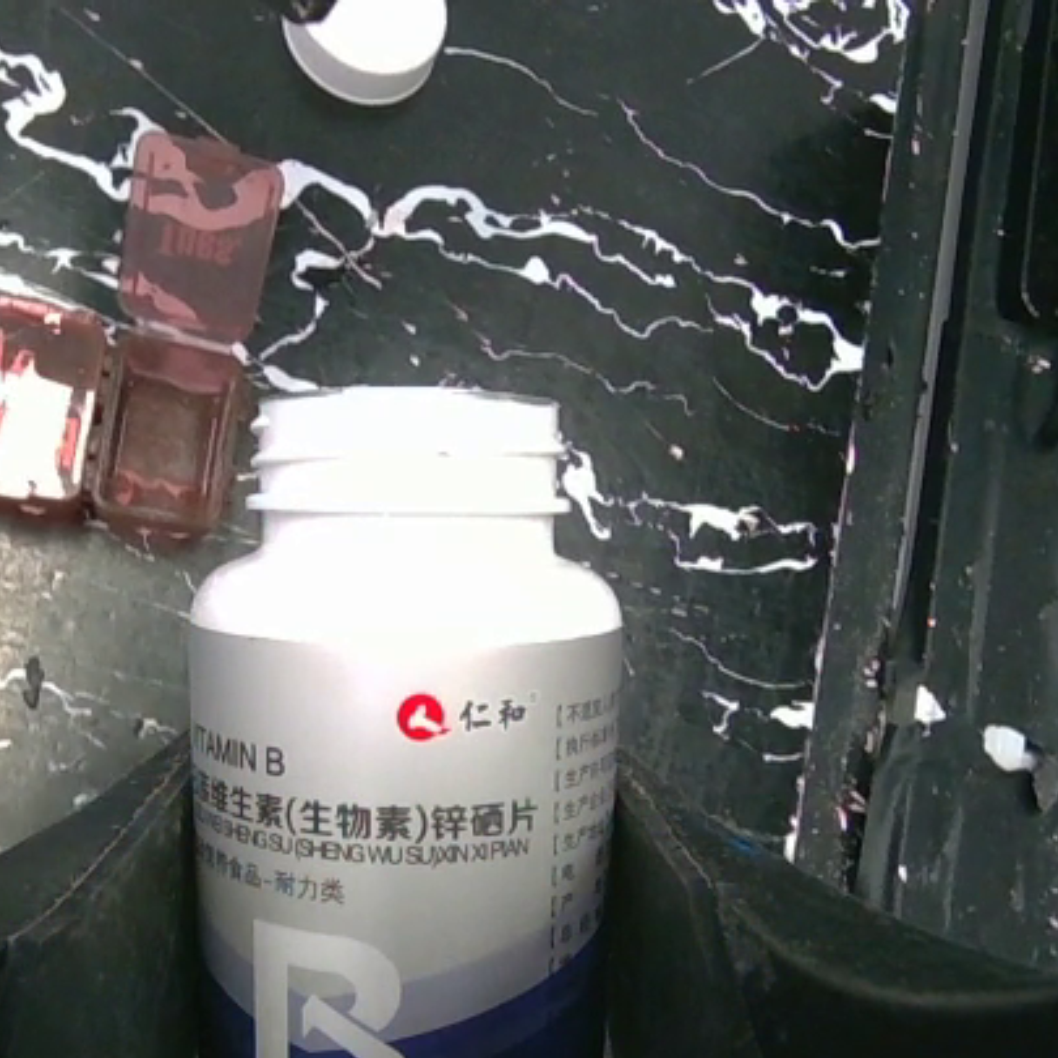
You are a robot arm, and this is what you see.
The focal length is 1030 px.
The estimated length of the lid is 4 cm.
From the image, the width of the lid is estimated at 3 cm.
Of the white vitamin bottle and the lid, the more remote from the camera is the lid.
The range from the camera to the brown pill box is 20 cm.
